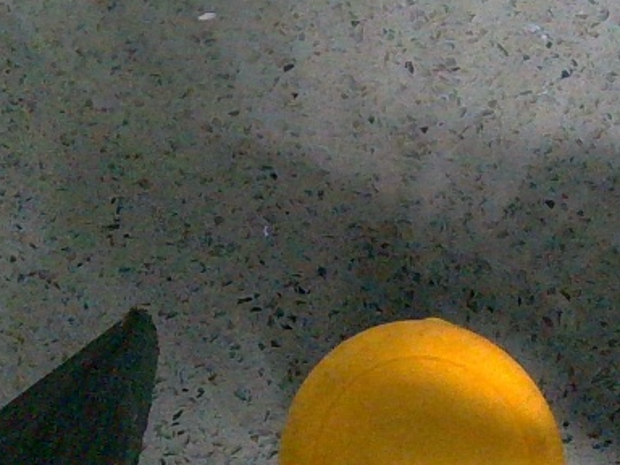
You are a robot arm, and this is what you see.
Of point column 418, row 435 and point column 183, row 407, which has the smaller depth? Point column 418, row 435
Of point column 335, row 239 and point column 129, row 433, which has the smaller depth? Point column 129, row 433
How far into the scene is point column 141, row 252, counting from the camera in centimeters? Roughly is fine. Approximately 17 centimetres
